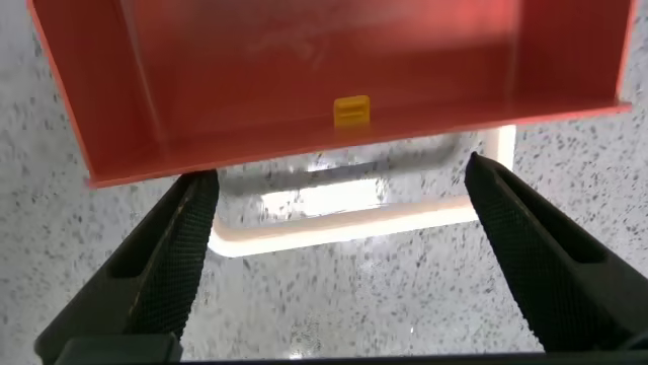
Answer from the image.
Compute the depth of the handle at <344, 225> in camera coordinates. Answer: 18.7 cm.
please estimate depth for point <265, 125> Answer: 16.8 cm.
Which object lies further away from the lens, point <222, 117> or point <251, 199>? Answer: Point <251, 199>.
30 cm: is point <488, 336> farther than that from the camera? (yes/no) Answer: No.
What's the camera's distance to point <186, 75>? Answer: 16.1 cm.
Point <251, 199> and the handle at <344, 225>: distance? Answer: 5.6 cm.
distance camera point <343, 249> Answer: 20.8 cm.
